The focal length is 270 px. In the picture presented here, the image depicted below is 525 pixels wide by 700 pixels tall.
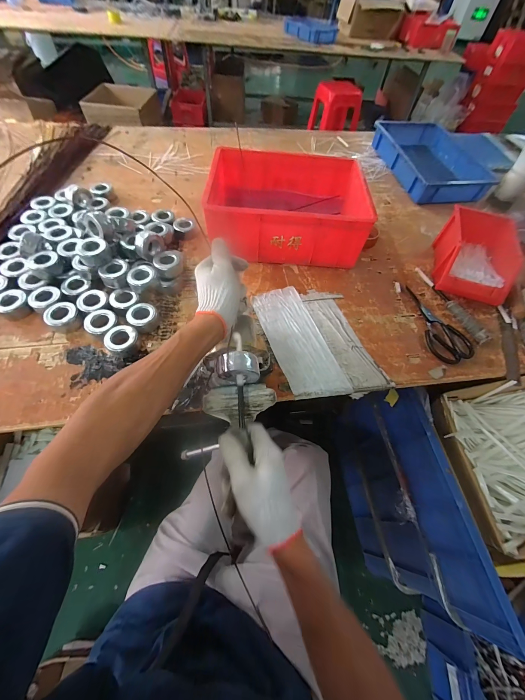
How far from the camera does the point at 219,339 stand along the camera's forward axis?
15.70 inches

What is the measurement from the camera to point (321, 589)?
11.75 inches

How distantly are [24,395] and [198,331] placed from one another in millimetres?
400

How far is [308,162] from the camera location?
2.549 feet

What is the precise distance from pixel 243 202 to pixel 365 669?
1.000 meters

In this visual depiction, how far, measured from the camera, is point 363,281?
2.336 feet

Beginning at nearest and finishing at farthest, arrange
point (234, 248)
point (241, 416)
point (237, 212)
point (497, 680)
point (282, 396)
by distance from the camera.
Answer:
1. point (241, 416)
2. point (282, 396)
3. point (237, 212)
4. point (234, 248)
5. point (497, 680)

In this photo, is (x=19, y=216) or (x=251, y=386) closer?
(x=251, y=386)

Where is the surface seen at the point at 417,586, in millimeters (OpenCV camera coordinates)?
(434, 661, 745)

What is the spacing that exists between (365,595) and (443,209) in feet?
4.747

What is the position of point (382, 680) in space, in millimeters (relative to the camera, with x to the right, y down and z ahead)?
(124, 340, 275)

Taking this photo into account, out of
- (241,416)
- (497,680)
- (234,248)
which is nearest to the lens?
(241,416)

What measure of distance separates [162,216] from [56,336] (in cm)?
43.6

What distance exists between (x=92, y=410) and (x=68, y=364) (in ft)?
1.076

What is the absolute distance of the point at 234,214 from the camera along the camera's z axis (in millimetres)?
614

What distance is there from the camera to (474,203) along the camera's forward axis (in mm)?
985

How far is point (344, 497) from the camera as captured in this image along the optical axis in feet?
3.769

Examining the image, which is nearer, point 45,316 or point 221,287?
point 221,287

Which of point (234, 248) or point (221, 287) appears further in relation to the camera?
point (234, 248)

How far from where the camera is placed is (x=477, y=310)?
0.683m

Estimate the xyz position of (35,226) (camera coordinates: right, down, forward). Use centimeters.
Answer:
(-60.3, -33.0, 72.0)

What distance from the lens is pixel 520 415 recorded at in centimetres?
64.5

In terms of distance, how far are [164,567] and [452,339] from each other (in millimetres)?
766
